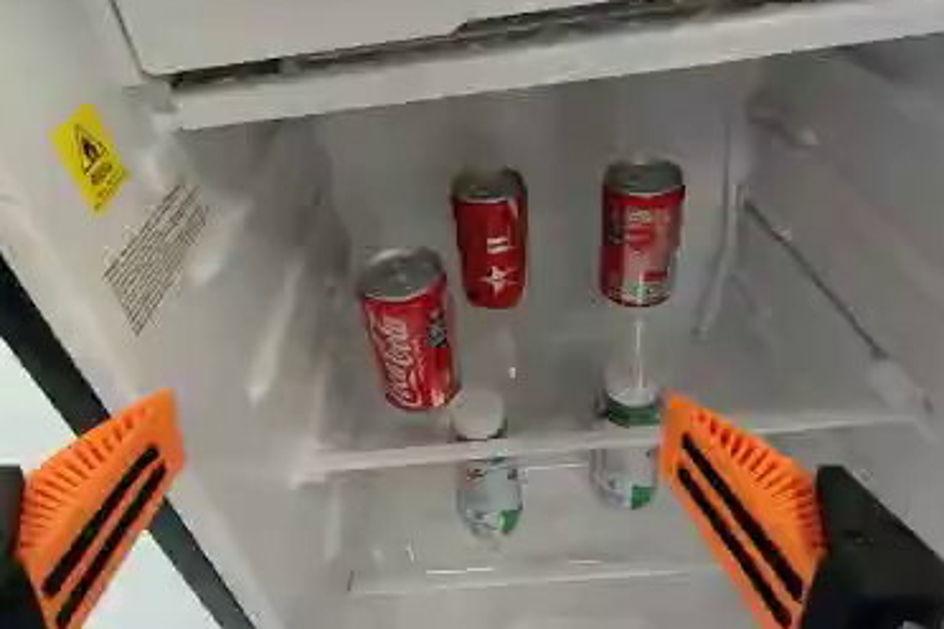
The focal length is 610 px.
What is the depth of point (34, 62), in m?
0.20
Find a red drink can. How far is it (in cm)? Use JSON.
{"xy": [488, 196], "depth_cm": 44.1}
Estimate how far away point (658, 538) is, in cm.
48.3
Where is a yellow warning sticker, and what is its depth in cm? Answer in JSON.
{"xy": [82, 143], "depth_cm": 21.7}
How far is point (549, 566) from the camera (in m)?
0.48
